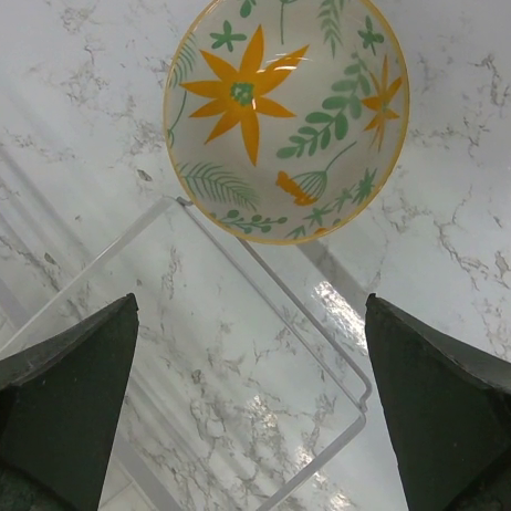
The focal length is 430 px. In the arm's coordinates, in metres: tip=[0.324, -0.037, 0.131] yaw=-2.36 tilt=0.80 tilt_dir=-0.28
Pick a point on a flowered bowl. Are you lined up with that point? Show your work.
Flowered bowl: at (288, 93)
Spot straight below the gripper: (342, 247)
Error right in the picture: about -0.029 m
Error up in the picture: about 0.086 m
Picture right, in the arm's axes = (cos(yaw), sin(yaw)) = (cos(-2.36), sin(-2.36)) = (-0.710, -0.704)
Picture up, in the arm's axes = (-sin(yaw), cos(yaw)) = (0.704, -0.710)
Move = error right * picture right + error up * picture up = -0.029 * (-0.710, -0.704) + 0.086 * (0.704, -0.710) = (0.081, -0.041) m
New position = tip + move = (0.324, -0.037) + (0.081, -0.041) = (0.405, -0.078) m
Distance to move = sqrt(0.081^2 + (-0.041)^2) = 0.091 m
Lined up (within 0.02 m)? 0.091 >= 0.02, so no
